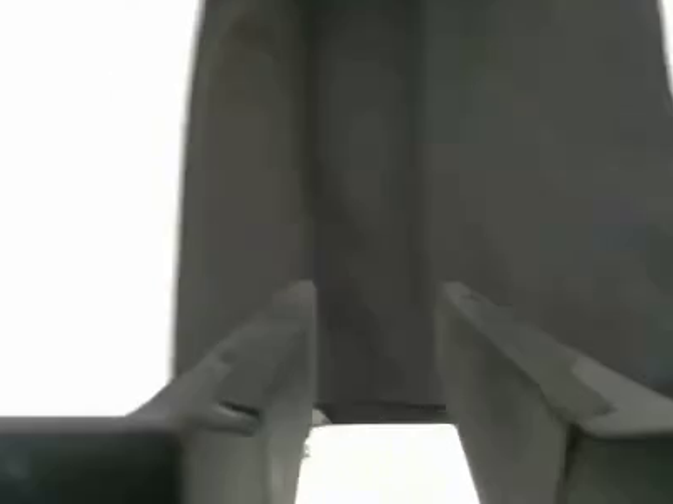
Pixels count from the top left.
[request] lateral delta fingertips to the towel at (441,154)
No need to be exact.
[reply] right by 4cm
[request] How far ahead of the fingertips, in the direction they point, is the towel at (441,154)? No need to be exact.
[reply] 13cm
